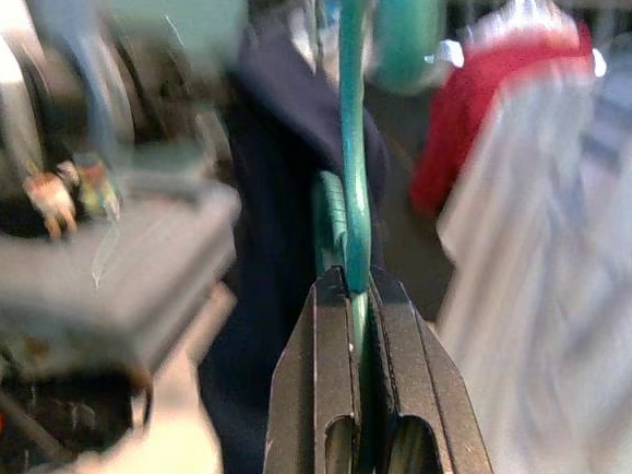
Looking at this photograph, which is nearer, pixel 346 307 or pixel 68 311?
pixel 346 307

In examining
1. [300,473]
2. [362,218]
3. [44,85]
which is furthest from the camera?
[44,85]

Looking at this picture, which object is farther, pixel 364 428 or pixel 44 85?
pixel 44 85

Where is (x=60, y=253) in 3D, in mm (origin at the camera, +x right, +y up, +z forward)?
(-504, -34, 872)

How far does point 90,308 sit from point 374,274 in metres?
0.829

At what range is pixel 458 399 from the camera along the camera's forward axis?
68 mm

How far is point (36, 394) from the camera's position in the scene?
0.896 m

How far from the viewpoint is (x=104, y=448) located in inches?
34.73

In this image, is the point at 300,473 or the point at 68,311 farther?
the point at 68,311

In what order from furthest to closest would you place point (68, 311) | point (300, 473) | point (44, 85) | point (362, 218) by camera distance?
point (68, 311) > point (44, 85) > point (362, 218) > point (300, 473)

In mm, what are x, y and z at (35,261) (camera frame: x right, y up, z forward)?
(-547, -48, 862)

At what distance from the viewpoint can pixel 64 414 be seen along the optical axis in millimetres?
880

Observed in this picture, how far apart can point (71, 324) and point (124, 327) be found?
10.4 centimetres

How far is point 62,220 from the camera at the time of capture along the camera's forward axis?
2.896 ft

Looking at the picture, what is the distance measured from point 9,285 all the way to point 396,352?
968 mm

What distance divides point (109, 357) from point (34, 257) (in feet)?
0.820

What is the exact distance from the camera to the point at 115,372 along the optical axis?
2.879 ft

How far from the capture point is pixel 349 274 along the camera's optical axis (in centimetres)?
8.7

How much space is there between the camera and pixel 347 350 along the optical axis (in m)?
0.074

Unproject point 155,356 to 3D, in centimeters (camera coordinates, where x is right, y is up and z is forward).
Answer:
(-31.6, -23.6, 87.6)

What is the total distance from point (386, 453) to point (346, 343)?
0.059ft

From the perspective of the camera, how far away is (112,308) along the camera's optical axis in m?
0.802

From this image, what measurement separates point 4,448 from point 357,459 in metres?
1.037
